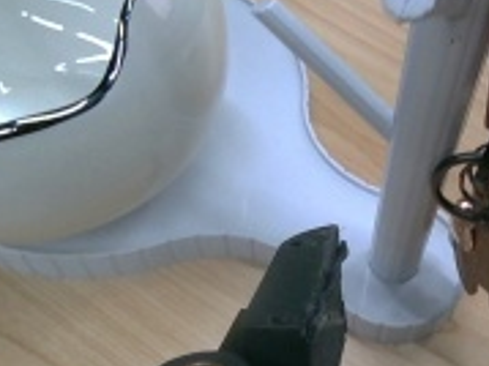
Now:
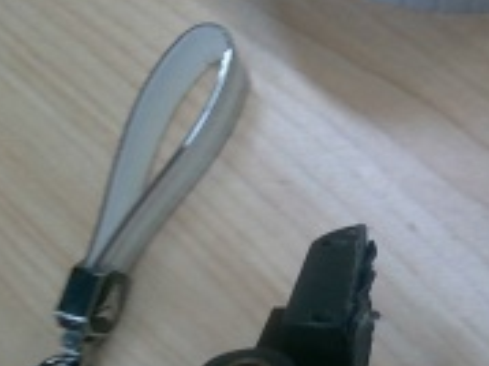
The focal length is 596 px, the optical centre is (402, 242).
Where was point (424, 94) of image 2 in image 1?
[41, 349]
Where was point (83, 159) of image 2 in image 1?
out of view
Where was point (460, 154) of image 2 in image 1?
out of view
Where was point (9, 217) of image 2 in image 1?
out of view
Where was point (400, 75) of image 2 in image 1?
[22, 334]
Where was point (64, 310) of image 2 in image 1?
out of view
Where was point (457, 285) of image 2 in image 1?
out of view
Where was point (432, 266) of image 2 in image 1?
out of view
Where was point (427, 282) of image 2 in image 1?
out of view
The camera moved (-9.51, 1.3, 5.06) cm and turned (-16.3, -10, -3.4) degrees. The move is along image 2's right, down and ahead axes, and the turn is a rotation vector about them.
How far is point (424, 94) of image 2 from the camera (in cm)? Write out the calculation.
Same point in image 1: (41, 349)
Lens distortion: small
Corrected for the turn = (41, 349) rotated by (16.3, 10, 3.4) degrees = (172, 159)
Disparity in x = 172 - 424 = -252 px
Pixels from centre = 172 - 402 = -230 px
Depth = (focal length × move right - pixels from centre × move ahead) / disparity = (596 × (-9.51) - (-230) × 5.06) / (-252) = (-5667.96 - (-1163.8)) / (-252) = -4504.16 / (-252) = 17.9 cm
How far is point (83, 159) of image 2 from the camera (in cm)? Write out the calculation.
Same point in image 1: out of view, so can't triangulate
Depth by eye ≈ 17.2 cm
